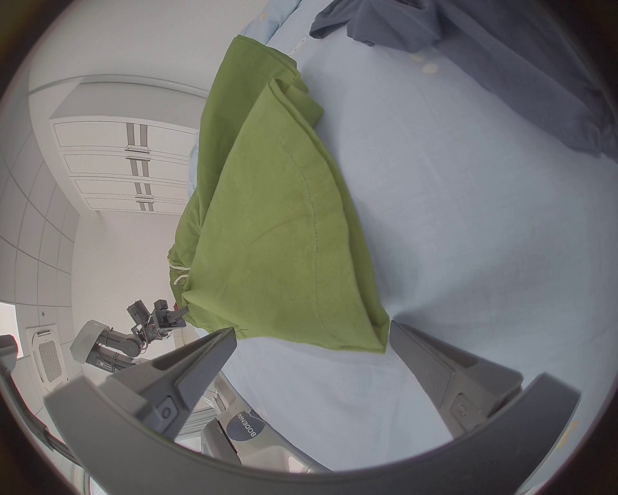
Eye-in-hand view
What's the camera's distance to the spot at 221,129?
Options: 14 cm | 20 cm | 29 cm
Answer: 14 cm
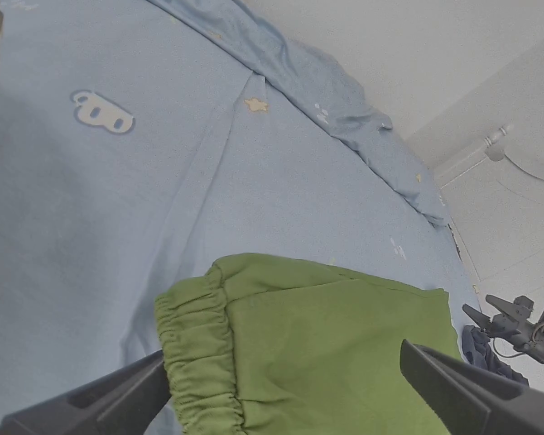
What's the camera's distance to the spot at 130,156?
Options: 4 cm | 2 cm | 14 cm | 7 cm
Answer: 14 cm
